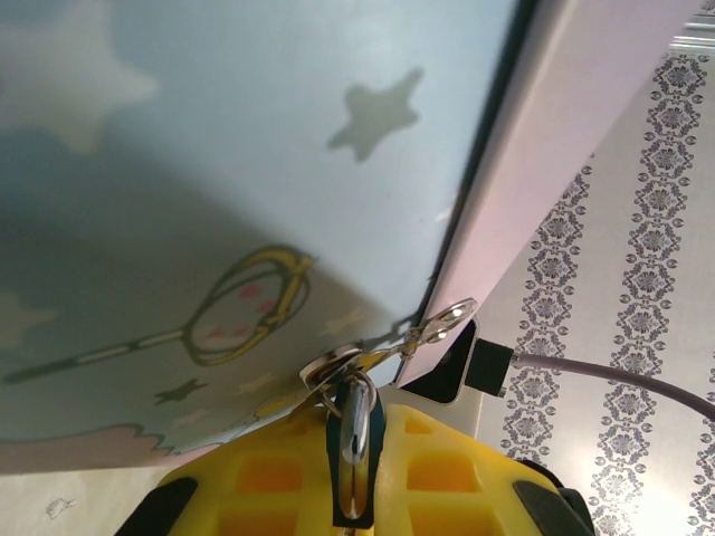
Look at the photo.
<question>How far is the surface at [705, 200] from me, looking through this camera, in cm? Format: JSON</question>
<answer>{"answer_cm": 62.0}</answer>
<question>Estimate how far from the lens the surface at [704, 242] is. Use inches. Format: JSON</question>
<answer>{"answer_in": 24.4}</answer>
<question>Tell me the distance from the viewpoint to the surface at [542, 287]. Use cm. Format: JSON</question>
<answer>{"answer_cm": 64.8}</answer>
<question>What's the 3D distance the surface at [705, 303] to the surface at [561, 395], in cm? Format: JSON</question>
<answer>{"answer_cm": 24.0}</answer>
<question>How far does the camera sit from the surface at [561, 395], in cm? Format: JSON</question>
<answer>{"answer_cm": 64.2}</answer>
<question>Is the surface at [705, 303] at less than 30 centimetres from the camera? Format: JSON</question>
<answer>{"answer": false}</answer>
